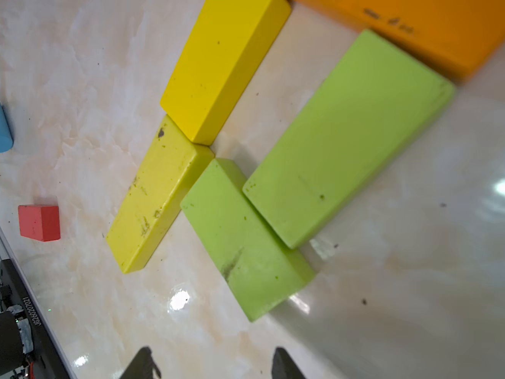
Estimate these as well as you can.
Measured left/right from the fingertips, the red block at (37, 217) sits 16.7 cm to the left.
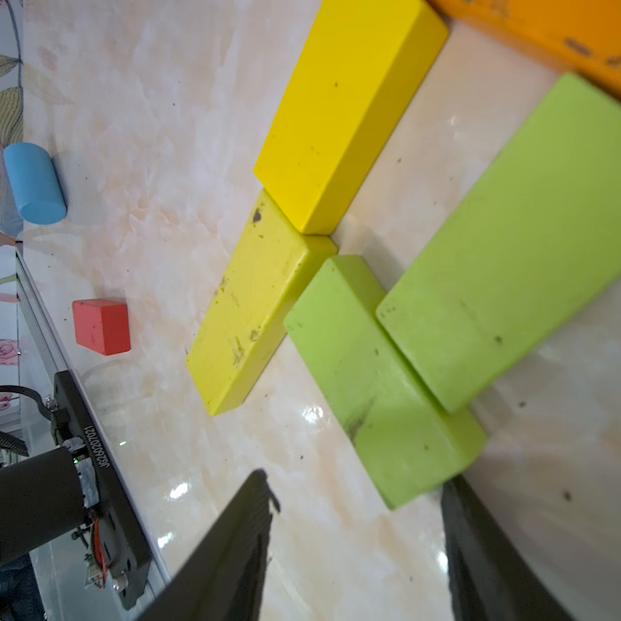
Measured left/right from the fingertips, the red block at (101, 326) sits 16.7 cm to the left.
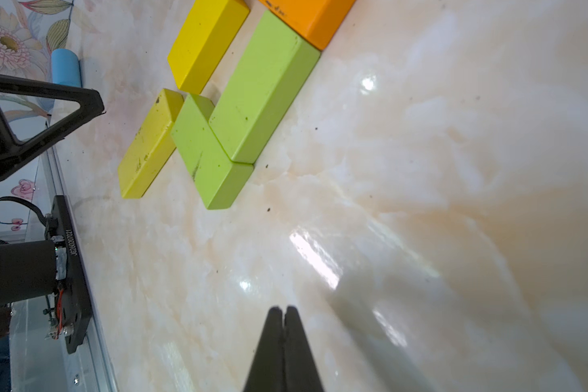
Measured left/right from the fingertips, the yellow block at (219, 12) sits 3.8 cm to the left.
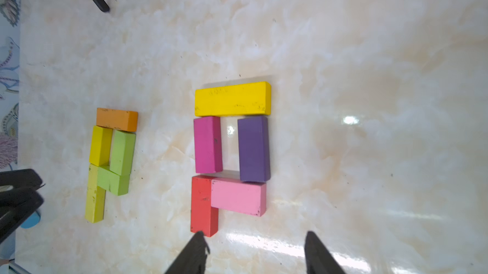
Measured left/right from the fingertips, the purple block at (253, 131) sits 0.6 cm to the left.
